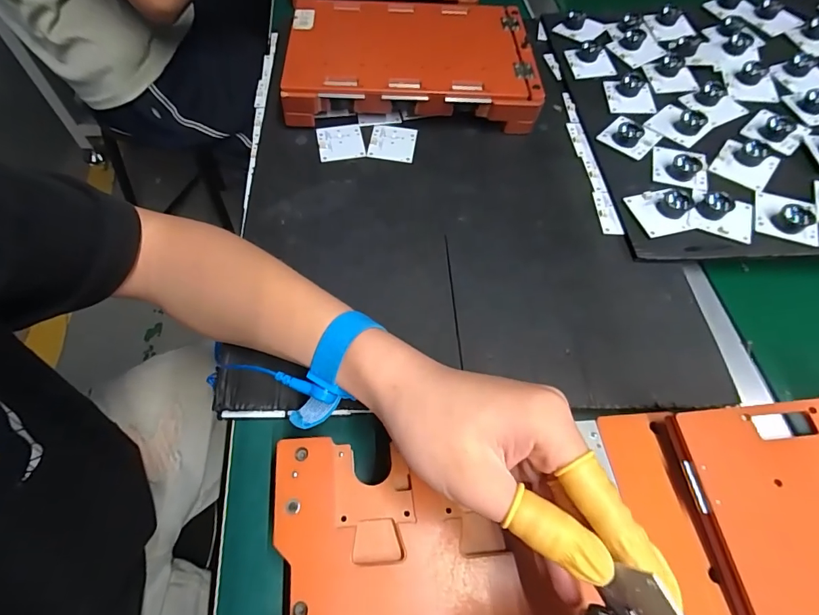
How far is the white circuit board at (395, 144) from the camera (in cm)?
42.5
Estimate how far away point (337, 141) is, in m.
0.42
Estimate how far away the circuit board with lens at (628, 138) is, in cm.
41.1
